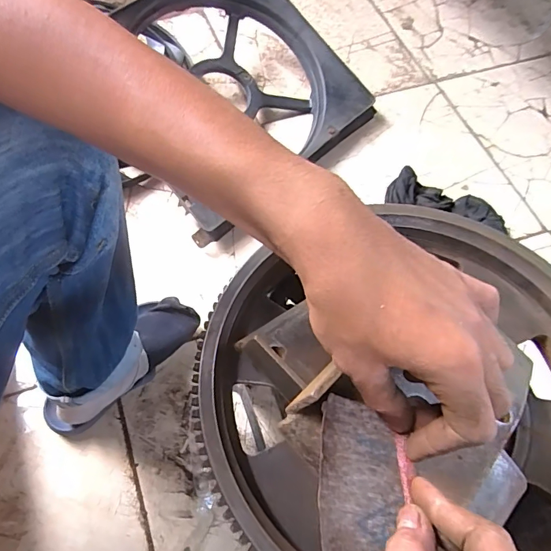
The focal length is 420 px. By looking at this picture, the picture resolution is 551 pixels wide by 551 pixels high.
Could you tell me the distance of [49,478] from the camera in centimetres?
54.3

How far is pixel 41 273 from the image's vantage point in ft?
0.888

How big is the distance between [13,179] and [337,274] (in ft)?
0.638

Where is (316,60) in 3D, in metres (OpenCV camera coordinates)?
(0.073, -0.439, 0.908)

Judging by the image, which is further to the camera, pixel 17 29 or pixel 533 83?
pixel 533 83

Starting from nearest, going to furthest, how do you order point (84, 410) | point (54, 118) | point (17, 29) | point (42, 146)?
point (17, 29) → point (54, 118) → point (42, 146) → point (84, 410)

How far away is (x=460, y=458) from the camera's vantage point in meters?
0.265

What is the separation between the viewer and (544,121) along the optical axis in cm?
98.5

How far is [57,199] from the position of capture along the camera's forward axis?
253 mm

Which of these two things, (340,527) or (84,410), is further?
(84,410)

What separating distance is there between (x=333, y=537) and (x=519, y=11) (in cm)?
130.8

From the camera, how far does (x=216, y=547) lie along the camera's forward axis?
0.541 meters

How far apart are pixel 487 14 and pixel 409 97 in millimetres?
358

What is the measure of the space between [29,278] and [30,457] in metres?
0.432

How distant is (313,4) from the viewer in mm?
1103

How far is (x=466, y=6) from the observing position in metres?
1.149

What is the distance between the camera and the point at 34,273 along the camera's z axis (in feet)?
0.873

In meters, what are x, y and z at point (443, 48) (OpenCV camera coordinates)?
(0.373, -0.523, 1.073)

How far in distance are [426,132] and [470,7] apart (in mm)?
445

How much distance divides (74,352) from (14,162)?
23.8 cm

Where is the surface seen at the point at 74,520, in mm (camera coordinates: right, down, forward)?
(-280, 342, 528)

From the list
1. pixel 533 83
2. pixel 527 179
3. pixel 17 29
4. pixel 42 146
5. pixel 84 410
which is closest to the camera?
pixel 17 29
